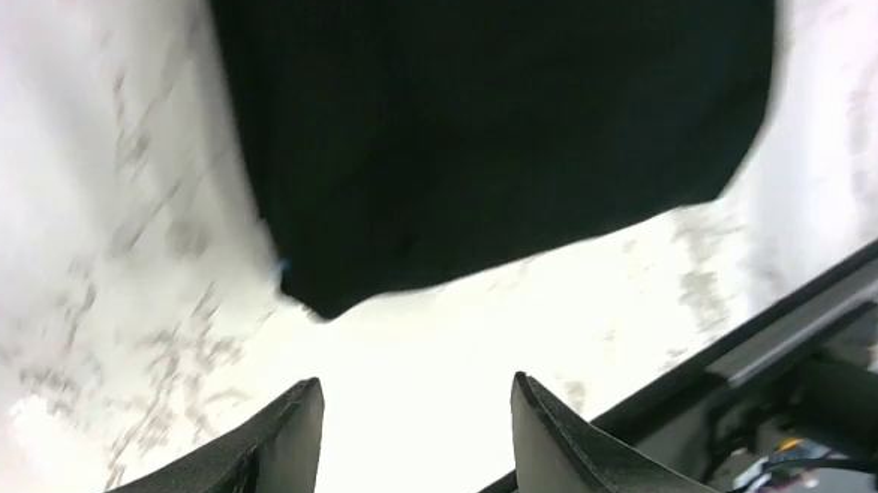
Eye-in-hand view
Measured against the claw, the black cloth at x=450, y=119 lies right.
The remaining forward travel before the fingers are even with the black cloth at x=450, y=119 is 4.1 inches.
